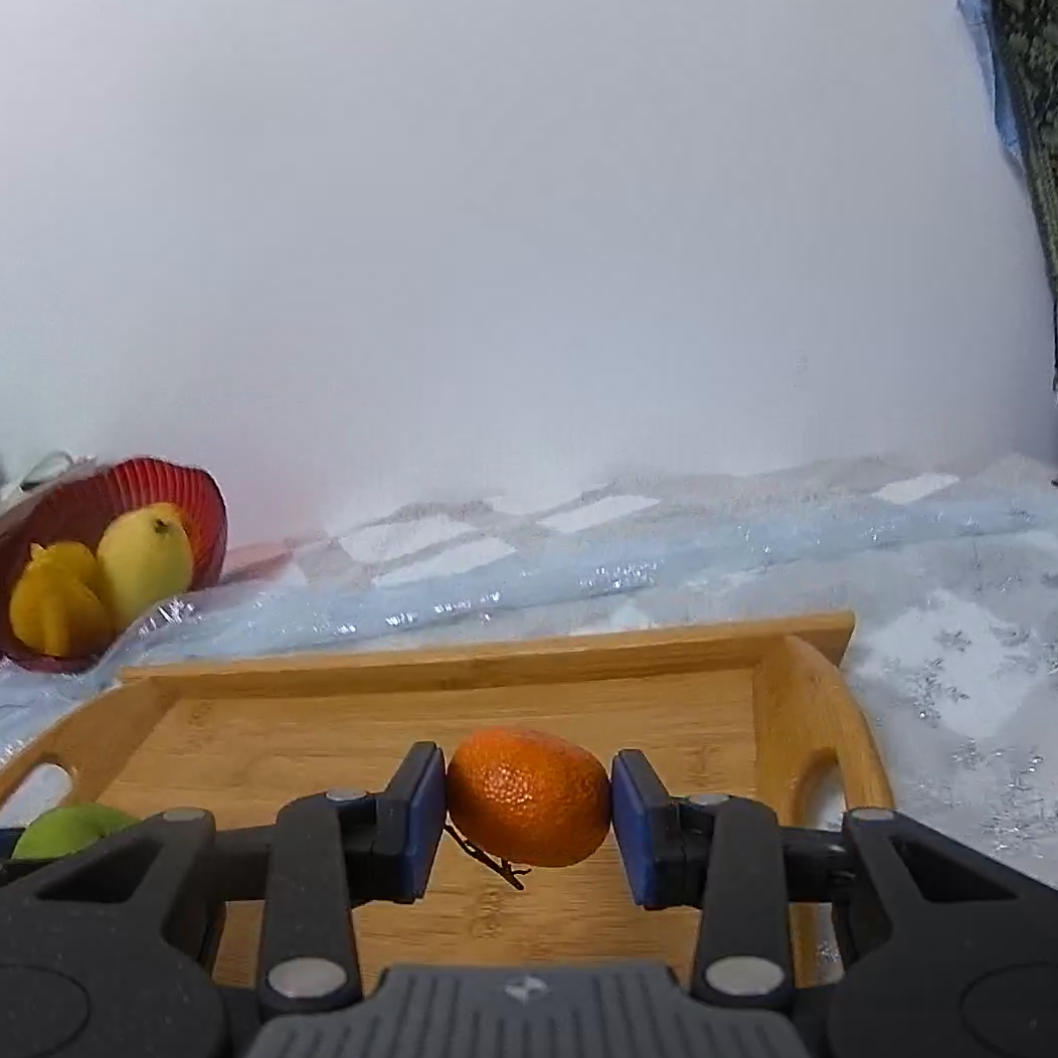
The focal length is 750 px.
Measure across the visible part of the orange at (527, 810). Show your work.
Real size ~ 2.7 cm
Endpoints: (527, 730), (527, 871)
Apparent size = 871 - 730 = 141 px
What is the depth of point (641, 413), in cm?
62.5
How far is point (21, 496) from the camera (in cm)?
60.5
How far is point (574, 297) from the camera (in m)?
0.59
